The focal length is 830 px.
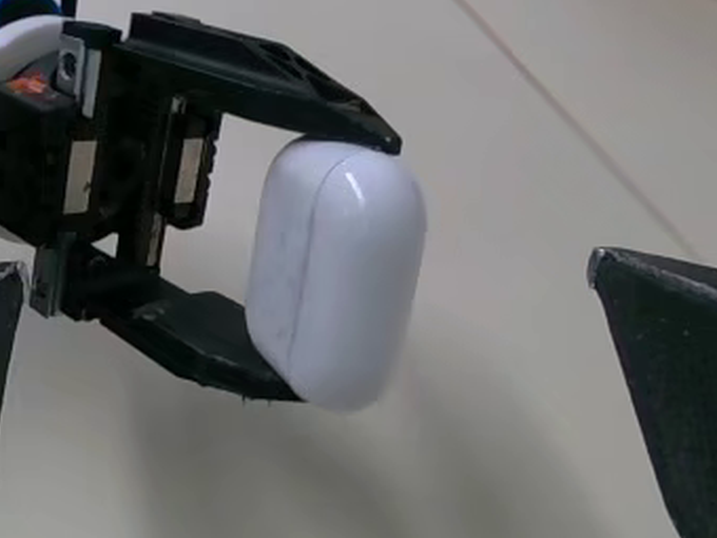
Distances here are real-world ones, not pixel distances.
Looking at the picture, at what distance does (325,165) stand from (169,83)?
0.200 ft

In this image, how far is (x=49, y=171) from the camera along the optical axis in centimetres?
19.4

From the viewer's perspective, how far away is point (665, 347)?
0.094 m

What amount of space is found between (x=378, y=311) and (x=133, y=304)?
0.095 meters

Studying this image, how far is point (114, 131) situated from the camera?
0.206m

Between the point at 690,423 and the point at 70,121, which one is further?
the point at 70,121

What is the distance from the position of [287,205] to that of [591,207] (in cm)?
24.6

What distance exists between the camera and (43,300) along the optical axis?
213 mm

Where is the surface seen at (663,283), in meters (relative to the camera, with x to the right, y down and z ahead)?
(0.033, 0.001, 0.094)

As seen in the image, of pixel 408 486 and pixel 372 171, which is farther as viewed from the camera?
pixel 408 486

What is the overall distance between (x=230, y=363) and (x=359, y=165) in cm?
7.0

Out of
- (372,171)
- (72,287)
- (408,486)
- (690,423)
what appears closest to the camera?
(690,423)

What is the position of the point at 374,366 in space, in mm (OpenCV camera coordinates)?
(2, 17, 150)

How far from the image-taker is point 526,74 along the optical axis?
44.6 cm

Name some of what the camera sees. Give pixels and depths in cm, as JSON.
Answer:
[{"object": "case", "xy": [338, 266], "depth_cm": 14.5}]

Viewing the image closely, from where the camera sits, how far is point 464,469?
0.295 metres

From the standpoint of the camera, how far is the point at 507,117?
0.424 m

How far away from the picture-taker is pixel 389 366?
0.153 metres
